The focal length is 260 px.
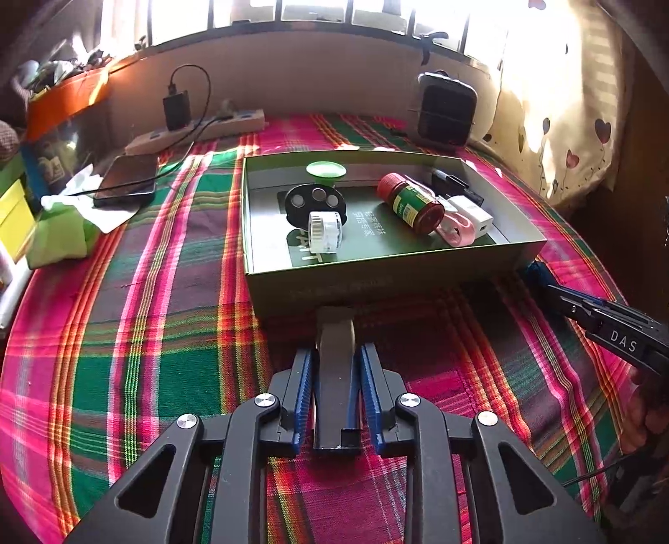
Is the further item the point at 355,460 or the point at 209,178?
the point at 209,178

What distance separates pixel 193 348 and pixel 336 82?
55.0 cm

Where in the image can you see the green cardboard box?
(376,289)

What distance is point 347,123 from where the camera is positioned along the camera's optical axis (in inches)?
16.64

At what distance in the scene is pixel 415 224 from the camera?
0.610 feet

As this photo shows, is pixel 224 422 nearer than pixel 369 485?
Yes

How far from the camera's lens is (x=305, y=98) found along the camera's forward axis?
1.427ft

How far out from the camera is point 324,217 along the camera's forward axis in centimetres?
15.8

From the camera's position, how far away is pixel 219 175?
24.4cm

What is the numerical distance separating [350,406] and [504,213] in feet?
0.78

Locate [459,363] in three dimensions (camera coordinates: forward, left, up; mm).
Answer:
(133, -74, -46)

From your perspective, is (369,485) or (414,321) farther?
(414,321)

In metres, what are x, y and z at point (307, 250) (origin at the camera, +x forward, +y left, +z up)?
(0.177, 0.018, 0.023)

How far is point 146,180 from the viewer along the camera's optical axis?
21.5cm

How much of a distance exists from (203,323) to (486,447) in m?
0.15

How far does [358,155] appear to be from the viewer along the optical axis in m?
0.23

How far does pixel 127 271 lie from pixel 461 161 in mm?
355

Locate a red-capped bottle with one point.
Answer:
(412, 203)

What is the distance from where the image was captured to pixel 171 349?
4.80 inches
